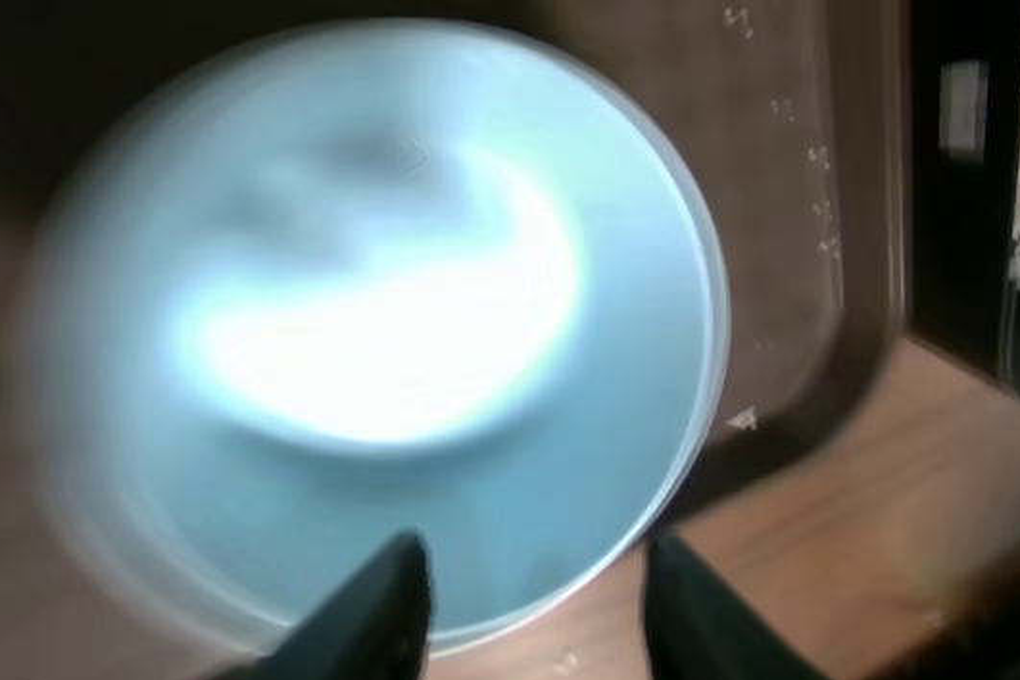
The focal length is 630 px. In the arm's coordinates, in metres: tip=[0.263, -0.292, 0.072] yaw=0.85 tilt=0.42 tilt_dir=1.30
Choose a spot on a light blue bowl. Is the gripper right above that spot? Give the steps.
Light blue bowl: at (379, 319)
Going straight down, the gripper lands at: (418, 403)
Offset right in the image ≈ -0.009 m
Offset up in the image ≈ 0.023 m
Image right, in the arm's axes = (cos(yaw), sin(yaw)) = (cos(0.85), sin(0.85)) = (0.660, 0.751)
Image up, in the arm's axes = (-sin(yaw), cos(yaw)) = (-0.751, 0.660)
Move = offset right × image right + offset up × image up = -0.009 × (0.660, 0.751) + 0.023 × (-0.751, 0.660) = (-0.023, 0.008) m
Goal = tip + move = (0.263, -0.292) + (-0.023, 0.008) = (0.240, -0.284) m
Length of the move = √((-0.023)² + 0.008²) = 0.024 m
Lined up (within 0.02 m)? 0.024 ≥ 0.02, so no
